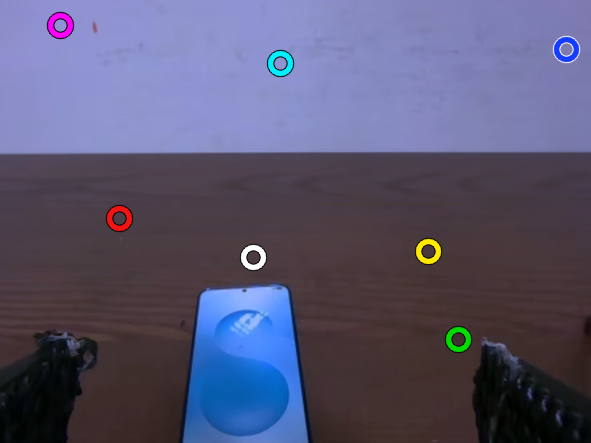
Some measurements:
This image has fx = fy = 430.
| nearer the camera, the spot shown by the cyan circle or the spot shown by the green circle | The spot shown by the green circle. |
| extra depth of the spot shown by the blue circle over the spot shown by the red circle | 4.2 inches. |
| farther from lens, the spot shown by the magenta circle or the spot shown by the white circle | The spot shown by the magenta circle. |
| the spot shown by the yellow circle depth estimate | 16.5 inches. |
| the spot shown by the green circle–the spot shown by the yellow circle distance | 4.4 inches. |
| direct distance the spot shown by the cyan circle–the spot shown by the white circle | 11.2 inches. |
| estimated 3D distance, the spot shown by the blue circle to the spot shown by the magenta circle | 25.5 inches. |
